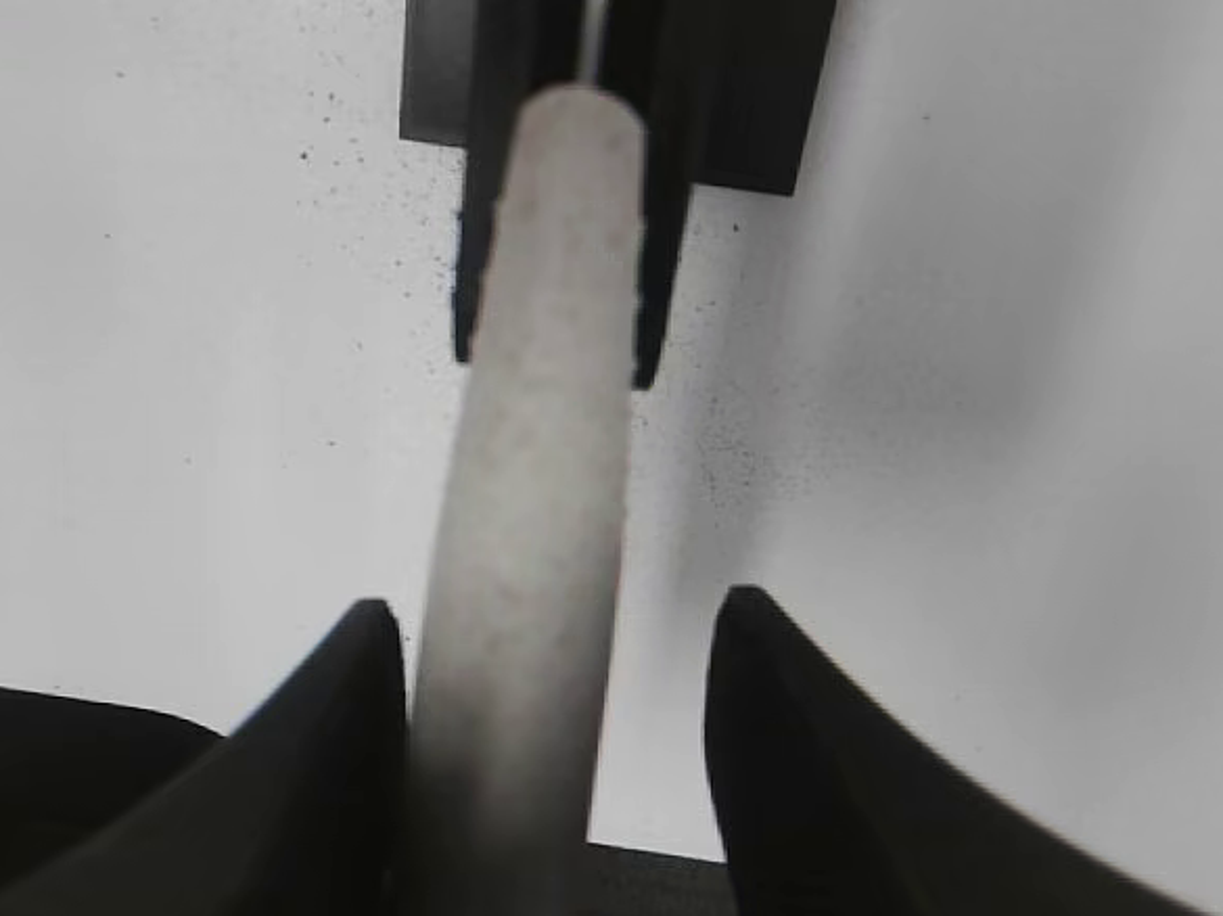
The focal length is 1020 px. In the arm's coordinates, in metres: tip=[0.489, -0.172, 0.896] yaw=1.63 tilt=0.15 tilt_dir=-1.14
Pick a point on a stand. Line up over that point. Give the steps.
Stand: pixel (732, 86)
Going straight down, the gripper lands at: (558, 678)
Offset right in the picture ≈ 0.018 m
Offset up in the picture ≈ 0.052 m
Picture right, in the arm's axes = (cos(yaw), sin(yaw)) = (cos(1.63), sin(1.63)) = (-0.059, 0.998)
Picture up, in the arm's axes = (-sin(yaw), cos(yaw)) = (-0.998, -0.059)
Move = offset right · picture right + offset up · picture up = 0.018 · (-0.059, 0.998) + 0.052 · (-0.998, -0.059) = (-0.053, 0.015) m
Target = tip + move = (0.489, -0.172) + (-0.053, 0.015) = (0.436, -0.157) m
Length of the move = √((-0.053)² + 0.015²) = 0.055 m
Lined up before moving (within 0.02 m)? 0.055 ≥ 0.02, so no
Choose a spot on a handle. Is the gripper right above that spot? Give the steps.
Handle: pixel (534, 482)
Going straight down, the gripper lands at: (558, 678)
Offset right in the picture ≈ 0.002 m
Offset up in the picture ≈ 0.043 m
Picture right, in the arm's axes = (cos(yaw), sin(yaw)) = (cos(1.63), sin(1.63)) = (-0.059, 0.998)
Picture up, in the arm's axes = (-sin(yaw), cos(yaw)) = (-0.998, -0.059)
Move = offset right · picture right + offset up · picture up = 0.002 · (-0.059, 0.998) + 0.043 · (-0.998, -0.059) = (-0.043, -0.001) m
Target = tip + move = (0.489, -0.172) + (-0.043, -0.001) = (0.446, -0.173) m
Length of the move = √((-0.043)² + (-0.001)²) = 0.043 m
Lined up (within 0.02 m)? 0.043 ≥ 0.02, so no
